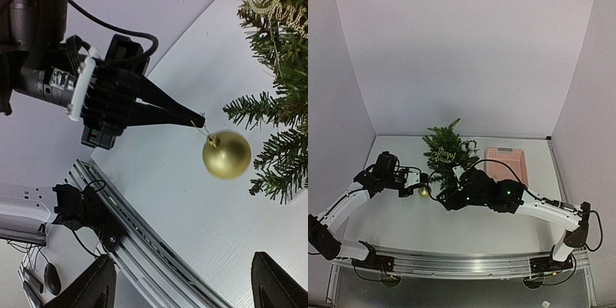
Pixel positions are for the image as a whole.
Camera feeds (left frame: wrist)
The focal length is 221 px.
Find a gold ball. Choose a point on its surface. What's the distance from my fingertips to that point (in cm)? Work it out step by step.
Where the fingertips would meet: at (183, 266), depth: about 9.3 cm
Gold ball: at (227, 154), depth: about 23.1 cm
Ahead = object depth - fingertip depth = 23.1 - 9.3 = 13.8 cm
Right of the fingertips: about 4.6 cm
Down from the fingertips: about -5.1 cm
Straight-line distance = sqrt(ahead^2 + right^2 + down^2) = sqrt(13.8^2 + 4.6^2 + (-5.1)^2) = 15.4 cm
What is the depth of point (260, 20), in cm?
15.2
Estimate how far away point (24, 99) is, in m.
0.423
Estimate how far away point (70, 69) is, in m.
0.167
